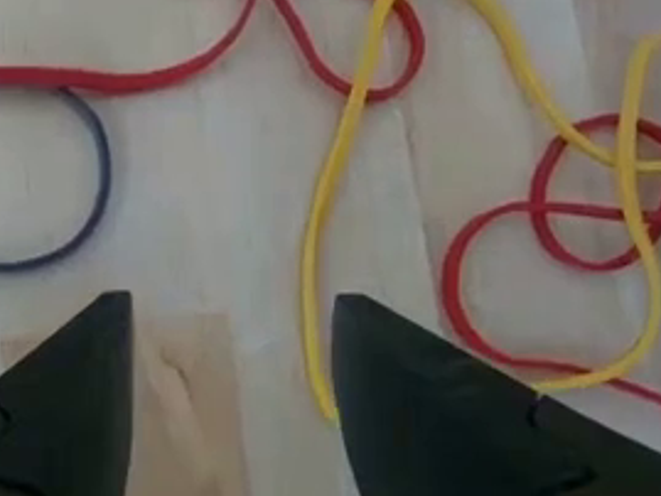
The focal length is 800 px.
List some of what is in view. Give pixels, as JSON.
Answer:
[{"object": "yellow band", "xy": [517, 47]}]

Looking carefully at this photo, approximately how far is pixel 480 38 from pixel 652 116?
0.043m

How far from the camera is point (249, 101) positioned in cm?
16.1

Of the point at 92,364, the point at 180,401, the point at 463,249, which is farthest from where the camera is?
the point at 463,249

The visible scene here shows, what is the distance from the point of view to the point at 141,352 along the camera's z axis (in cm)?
14.8

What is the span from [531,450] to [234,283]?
0.093m

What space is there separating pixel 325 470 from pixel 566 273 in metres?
0.066

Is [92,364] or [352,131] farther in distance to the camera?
[352,131]

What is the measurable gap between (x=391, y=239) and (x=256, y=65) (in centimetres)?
4.5

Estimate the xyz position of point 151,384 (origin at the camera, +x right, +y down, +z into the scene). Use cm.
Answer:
(-3.4, 2.6, 14.8)

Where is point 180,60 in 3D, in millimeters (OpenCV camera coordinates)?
(-30, -38, 157)

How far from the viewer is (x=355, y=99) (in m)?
0.166

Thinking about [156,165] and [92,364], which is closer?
[92,364]

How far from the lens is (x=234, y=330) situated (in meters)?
0.155

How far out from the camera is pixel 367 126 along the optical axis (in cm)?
17.0

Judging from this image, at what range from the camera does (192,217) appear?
15.4 cm

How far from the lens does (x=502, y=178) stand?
0.179 m

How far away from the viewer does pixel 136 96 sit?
0.153m
